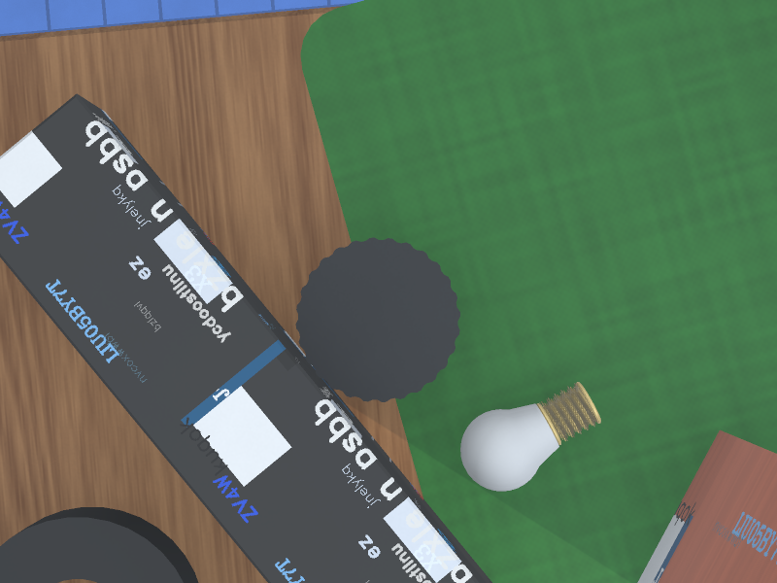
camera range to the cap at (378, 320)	38.9 cm
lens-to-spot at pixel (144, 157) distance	40.8 cm
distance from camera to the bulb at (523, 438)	38.7 cm
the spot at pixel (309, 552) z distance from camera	36.9 cm
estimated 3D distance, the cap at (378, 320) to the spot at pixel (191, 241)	5.7 cm
